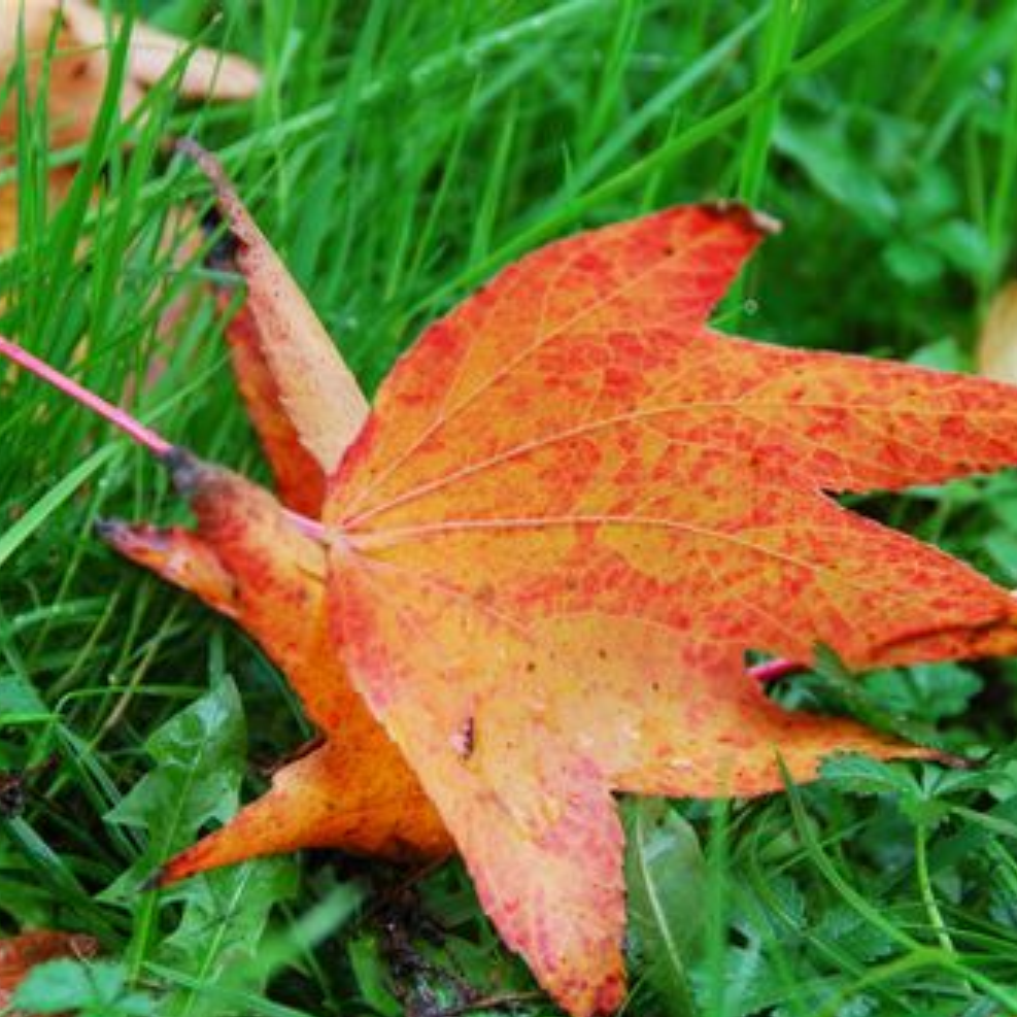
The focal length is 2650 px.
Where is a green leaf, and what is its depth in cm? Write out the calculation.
Location: (187, 780)
Edge pixels: (122, 894), (233, 681)
Apparent size = sqrt((233 - 122)^2 + (894 - 681)^2) = 240 px
Real size ≈ 2.7 cm
Depth = focal length * real size / apparent size = 2650 * 2.7 / 240 = 29.8 cm
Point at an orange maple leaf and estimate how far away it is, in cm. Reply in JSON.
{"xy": [585, 573], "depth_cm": 29.3}
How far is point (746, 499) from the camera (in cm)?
28.9
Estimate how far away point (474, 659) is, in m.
0.291
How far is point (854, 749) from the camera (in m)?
0.293
